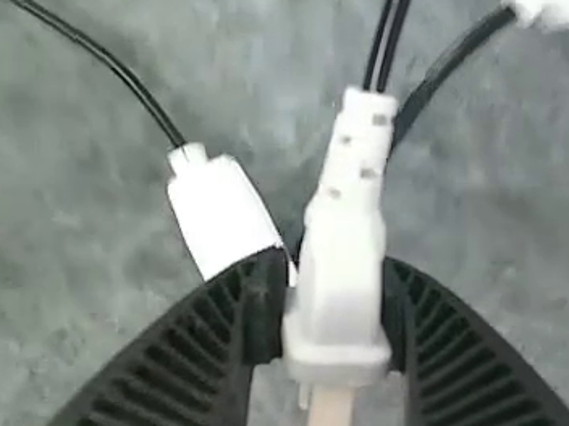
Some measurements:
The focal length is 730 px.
1. Is the white two-prong plug near 337,257 further away from the camera than the point at 83,375?
(a) Yes
(b) No
(b)
2. 0.1 m: is the point at 235,155 farther than that from the camera?
(a) Yes
(b) No
(a)
3. Say the depth of the point at 269,378.
(a) 0.211 m
(b) 0.346 m
(a)
4. Can you measure the white two-prong plug near 337,257 to the point at 353,123?
(a) 0.041 m
(b) 0.022 m
(b)
5. The point at 20,260 is how far from the camera?
(a) 0.417 m
(b) 0.102 m
(c) 0.207 m
(c)
6. Between the point at 12,278 and the point at 353,123, what's closest to the camera?
(a) the point at 353,123
(b) the point at 12,278
(a)
